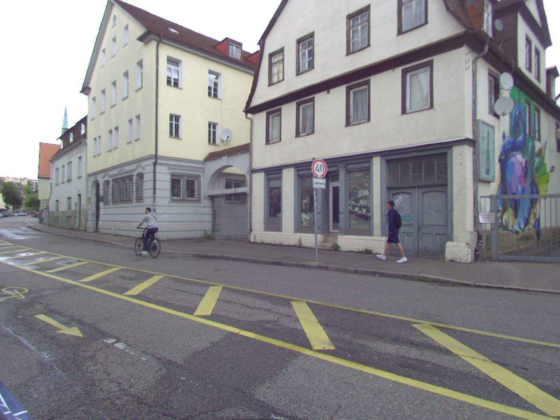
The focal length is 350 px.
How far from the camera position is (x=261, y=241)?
16790 millimetres

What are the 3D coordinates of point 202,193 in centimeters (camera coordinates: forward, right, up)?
(2091, -468, 99)

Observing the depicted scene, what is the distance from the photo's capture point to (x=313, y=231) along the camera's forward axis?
14.8m

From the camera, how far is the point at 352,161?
529 inches

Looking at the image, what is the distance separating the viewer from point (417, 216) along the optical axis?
11.9 m

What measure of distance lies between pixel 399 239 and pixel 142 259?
8.57 metres

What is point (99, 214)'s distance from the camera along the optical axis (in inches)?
1020

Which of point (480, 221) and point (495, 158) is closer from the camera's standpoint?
point (480, 221)

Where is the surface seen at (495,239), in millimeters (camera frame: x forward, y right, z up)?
(10843, 6541, -859)

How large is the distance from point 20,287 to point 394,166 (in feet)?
39.1

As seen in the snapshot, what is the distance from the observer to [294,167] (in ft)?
51.2

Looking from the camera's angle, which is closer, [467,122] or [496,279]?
[496,279]

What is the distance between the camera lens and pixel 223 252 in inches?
556

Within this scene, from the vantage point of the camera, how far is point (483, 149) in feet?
37.2

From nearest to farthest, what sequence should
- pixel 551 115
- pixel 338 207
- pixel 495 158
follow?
pixel 495 158 < pixel 338 207 < pixel 551 115

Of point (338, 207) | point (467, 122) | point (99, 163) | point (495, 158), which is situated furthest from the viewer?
point (99, 163)

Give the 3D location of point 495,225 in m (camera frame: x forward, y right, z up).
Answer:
(12.16, 7.34, -0.51)

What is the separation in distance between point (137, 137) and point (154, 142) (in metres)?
2.39

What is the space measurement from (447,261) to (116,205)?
19.7 metres

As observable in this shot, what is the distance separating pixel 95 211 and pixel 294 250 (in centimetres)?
1946

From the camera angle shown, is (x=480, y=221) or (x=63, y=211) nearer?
(x=480, y=221)

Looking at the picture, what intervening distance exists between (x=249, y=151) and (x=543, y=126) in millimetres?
14012

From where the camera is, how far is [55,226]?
118 ft
